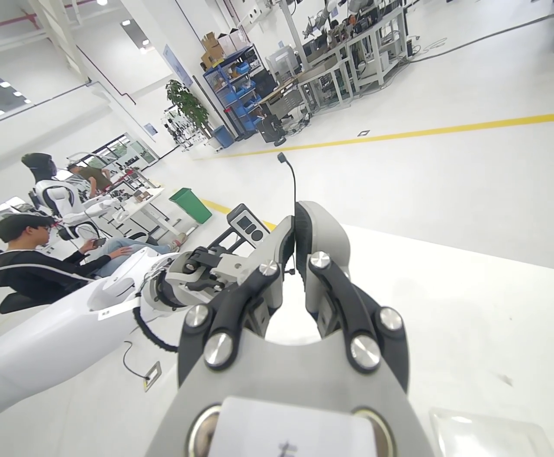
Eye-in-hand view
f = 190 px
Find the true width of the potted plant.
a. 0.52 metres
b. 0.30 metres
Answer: a
